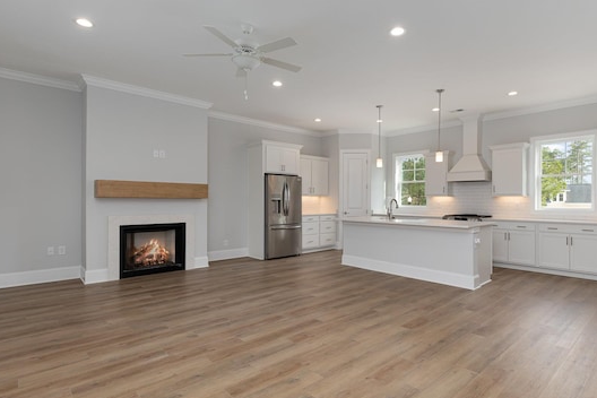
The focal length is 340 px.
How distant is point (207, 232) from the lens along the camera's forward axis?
22.4 feet

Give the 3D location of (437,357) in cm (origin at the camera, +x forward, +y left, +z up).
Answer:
(268, -112, -128)

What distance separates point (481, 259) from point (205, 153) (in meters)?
4.98

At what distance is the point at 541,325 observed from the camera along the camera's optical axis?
10.9 feet

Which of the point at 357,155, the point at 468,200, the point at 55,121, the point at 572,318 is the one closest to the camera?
the point at 572,318

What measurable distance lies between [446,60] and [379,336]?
3.41 meters

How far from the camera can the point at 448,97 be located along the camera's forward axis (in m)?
5.75

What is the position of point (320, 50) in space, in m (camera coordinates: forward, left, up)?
(4.04, -0.27, 1.76)

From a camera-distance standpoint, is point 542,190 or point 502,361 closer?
point 502,361

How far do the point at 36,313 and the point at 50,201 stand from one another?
209 centimetres

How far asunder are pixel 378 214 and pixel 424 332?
18.2ft

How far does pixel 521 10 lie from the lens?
10.1 feet

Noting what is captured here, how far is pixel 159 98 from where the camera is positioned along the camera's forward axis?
5.83 metres

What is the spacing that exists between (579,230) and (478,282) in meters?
2.07

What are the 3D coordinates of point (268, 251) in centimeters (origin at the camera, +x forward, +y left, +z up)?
(712, 61, -110)

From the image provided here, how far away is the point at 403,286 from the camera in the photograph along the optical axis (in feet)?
15.9

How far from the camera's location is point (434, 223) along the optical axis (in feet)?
16.7

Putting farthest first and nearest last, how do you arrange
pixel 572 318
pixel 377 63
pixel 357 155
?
pixel 357 155, pixel 377 63, pixel 572 318

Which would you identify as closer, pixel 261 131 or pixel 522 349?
pixel 522 349

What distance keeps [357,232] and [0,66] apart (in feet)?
19.3

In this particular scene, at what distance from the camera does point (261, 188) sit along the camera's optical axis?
719 cm

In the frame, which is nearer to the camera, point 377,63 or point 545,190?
point 377,63

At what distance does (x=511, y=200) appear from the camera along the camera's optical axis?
6.44 metres
